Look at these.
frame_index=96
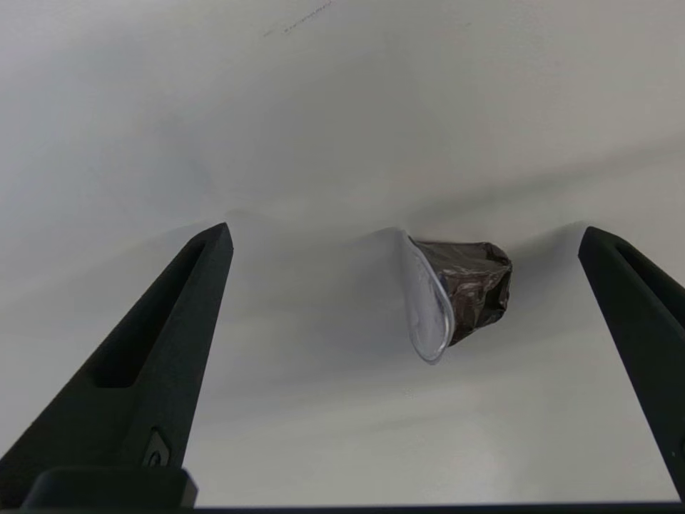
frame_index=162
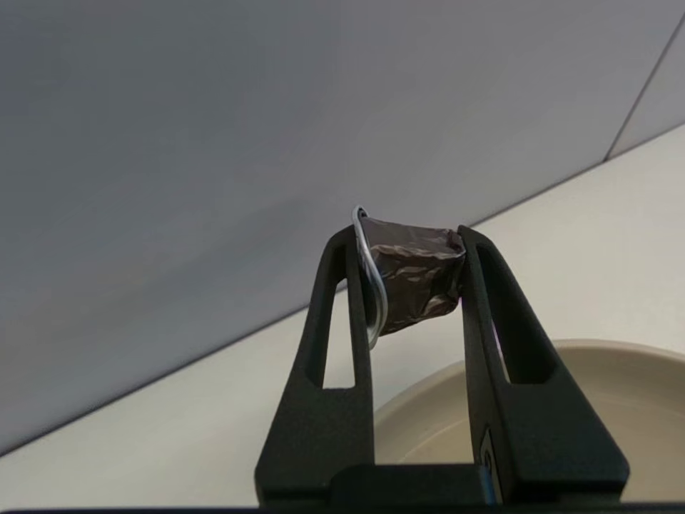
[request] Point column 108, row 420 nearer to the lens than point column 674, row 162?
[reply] yes
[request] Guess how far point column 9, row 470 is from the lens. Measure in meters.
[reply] About 0.177 m.
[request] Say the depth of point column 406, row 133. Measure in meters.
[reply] 0.160 m or so.
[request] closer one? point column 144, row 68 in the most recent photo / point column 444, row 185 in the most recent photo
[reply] It's point column 144, row 68 in the most recent photo.
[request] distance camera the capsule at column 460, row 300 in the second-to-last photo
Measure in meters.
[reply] 0.115 m or so.
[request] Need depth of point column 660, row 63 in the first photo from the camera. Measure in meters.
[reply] The depth is 0.099 m.
